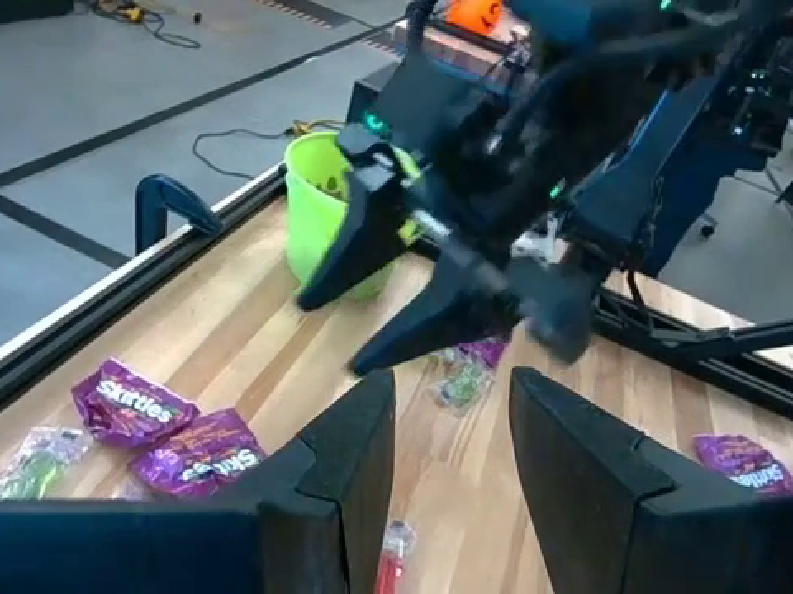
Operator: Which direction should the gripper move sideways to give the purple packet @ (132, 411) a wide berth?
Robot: right
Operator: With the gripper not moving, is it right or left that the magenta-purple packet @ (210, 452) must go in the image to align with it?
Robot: right
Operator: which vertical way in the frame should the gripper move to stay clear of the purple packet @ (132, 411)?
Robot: up
